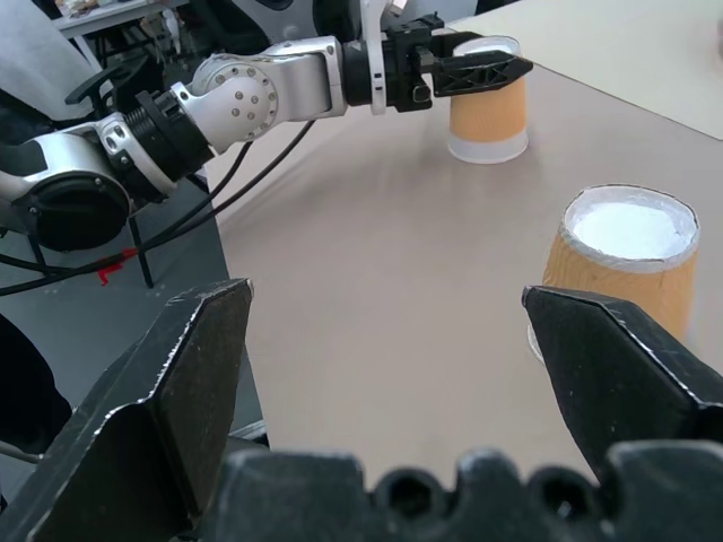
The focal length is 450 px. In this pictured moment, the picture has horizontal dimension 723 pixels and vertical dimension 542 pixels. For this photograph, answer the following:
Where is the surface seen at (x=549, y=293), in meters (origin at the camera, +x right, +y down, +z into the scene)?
(0.040, 0.005, 0.093)

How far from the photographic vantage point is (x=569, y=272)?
20.4 centimetres

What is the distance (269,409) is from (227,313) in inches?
7.27

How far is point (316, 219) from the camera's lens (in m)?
0.382

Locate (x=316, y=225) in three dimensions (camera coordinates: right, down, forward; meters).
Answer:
(-0.032, -0.038, 0.375)

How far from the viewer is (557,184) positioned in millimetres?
352

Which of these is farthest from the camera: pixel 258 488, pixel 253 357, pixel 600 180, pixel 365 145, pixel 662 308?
pixel 365 145

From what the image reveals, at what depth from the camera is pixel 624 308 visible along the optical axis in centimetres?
7.4

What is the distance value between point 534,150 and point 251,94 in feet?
0.808

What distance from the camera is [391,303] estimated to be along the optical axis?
0.294 meters

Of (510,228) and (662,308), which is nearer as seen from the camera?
(662,308)

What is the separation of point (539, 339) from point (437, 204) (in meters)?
0.275

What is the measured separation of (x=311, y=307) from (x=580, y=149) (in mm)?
269

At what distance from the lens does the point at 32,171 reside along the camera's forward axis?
0.290 metres

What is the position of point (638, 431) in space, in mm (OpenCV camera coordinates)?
(42, 24, 66)

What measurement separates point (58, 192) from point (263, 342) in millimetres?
166

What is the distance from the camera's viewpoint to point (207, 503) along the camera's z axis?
0.069 metres

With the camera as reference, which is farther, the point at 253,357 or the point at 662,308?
the point at 253,357

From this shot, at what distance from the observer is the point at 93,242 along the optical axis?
0.320m

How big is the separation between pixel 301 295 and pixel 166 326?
9.77 inches

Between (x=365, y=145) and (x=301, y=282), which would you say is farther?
(x=365, y=145)

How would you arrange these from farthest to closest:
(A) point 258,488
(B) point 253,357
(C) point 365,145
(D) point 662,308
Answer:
(C) point 365,145 > (B) point 253,357 > (D) point 662,308 > (A) point 258,488

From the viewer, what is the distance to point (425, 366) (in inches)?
10.02
